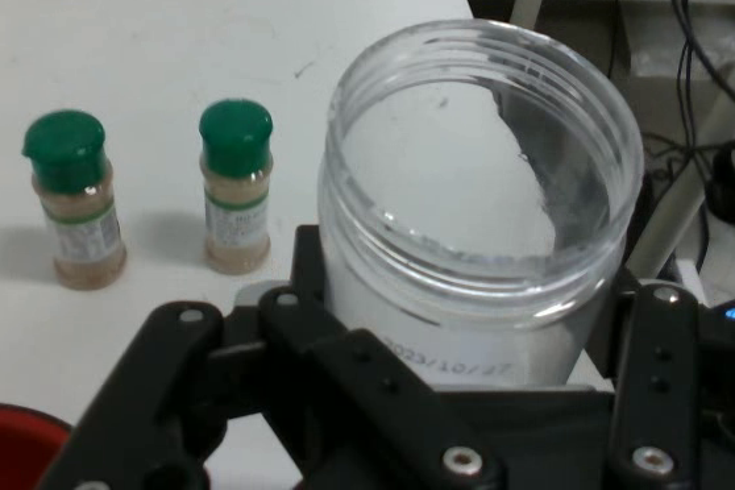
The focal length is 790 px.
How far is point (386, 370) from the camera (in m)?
0.113
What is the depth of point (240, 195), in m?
0.400
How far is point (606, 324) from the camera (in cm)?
15.6
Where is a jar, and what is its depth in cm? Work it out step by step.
Position in the image: (63, 144)
Edge pixels: (44, 209), (112, 190)
Size in pixels = √((112 - 44)² + (209 - 190)²) = 71 px
True size ≈ 3.3 cm
Distance from the camera = focal length · true size / size in pixels = 790 · 3.3 / 71 = 36.7 cm
